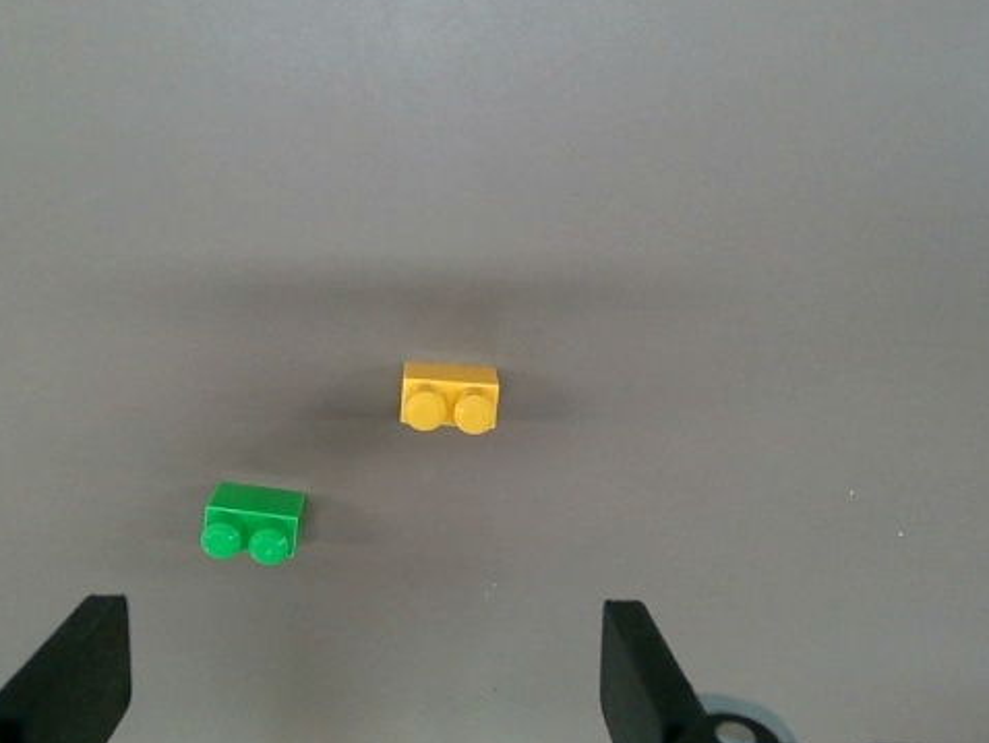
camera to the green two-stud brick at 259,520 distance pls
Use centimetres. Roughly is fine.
Approximately 54 centimetres

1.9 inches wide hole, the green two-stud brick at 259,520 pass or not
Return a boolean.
False

